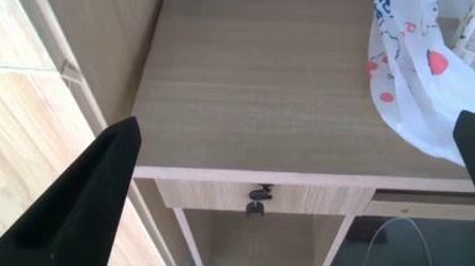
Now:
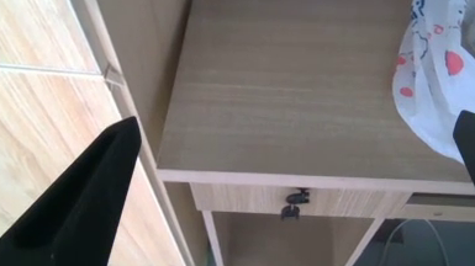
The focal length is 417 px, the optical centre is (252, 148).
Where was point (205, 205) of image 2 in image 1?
[174, 202]
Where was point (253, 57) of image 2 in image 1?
[221, 55]
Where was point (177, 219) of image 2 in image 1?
[151, 218]
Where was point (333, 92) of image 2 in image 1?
[298, 90]
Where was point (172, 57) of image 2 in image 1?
[141, 55]
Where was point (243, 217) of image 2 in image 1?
[226, 217]
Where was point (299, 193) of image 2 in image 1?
[261, 190]
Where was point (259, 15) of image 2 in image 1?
[229, 14]
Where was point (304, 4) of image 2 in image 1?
[274, 3]
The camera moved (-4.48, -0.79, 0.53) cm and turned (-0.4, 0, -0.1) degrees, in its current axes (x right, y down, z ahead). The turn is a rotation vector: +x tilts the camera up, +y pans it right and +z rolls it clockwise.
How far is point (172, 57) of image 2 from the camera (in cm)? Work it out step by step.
Match in image 1: (141, 55)
Lens distortion: small
Corrected for the turn = (141, 55) rotated by (0.4, 0, 0.1) degrees = (141, 52)
Disparity in x = 141 - 172 = -31 px
Pixels from centre = 141 - 252 = -111 px
Depth = (focal length * move right - pixels from centre * move ahead) / disparity = (417 * (-4.48) - (-111) * 0.53) / (-31) = (-1868.16 - (-58.83)) / (-31) = -1809.33 / (-31) = 58.4 cm
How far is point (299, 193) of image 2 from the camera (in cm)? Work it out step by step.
Match in image 1: (261, 190)
Lens distortion: small
Corrected for the turn = (261, 190) rotated by (0.4, 0, 0.1) degrees = (261, 187)
Disparity in x = 261 - 299 = -38 px
Pixels from centre = 261 - 252 = 9 px
Depth = (focal length * move right - pixels from centre * move ahead) / disparity = (417 * (-4.48) - 9 * 0.53) / (-38) = (-1868.16 - 4.77) / (-38) = -1872.93 / (-38) = 49.3 cm
